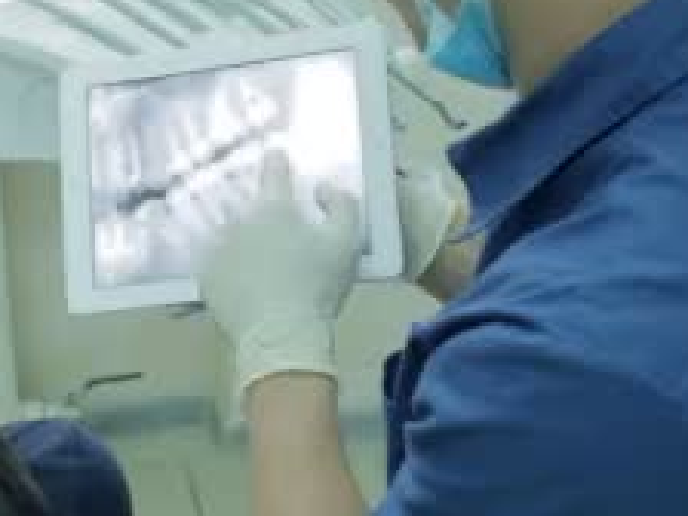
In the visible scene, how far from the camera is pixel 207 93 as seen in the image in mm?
1182

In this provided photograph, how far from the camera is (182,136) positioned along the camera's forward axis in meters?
1.19

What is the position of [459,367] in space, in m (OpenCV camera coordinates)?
(0.06, 0.05, 0.82)

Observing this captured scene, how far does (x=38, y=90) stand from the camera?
126cm

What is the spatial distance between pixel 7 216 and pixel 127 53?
1226mm

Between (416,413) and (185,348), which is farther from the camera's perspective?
(185,348)

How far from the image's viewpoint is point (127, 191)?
1.17 metres

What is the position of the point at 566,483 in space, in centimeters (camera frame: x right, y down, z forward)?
(10, 10, 78)

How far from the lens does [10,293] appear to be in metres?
2.51

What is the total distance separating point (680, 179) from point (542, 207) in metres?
0.13

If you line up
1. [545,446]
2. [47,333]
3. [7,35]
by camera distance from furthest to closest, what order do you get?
[47,333] → [7,35] → [545,446]

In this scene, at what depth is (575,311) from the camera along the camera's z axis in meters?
0.79

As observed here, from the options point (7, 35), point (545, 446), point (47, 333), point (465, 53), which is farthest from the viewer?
point (47, 333)

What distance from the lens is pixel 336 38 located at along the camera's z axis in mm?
1170

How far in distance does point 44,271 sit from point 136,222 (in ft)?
4.56

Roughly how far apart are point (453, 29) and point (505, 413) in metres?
0.29

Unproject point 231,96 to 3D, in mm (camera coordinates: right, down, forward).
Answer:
(-80, -115, 1182)

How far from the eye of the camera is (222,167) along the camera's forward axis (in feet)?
3.91

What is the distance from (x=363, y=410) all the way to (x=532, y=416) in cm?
186

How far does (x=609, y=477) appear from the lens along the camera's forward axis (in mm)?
777

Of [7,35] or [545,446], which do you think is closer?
[545,446]

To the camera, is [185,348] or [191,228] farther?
[185,348]

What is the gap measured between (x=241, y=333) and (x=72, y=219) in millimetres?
150
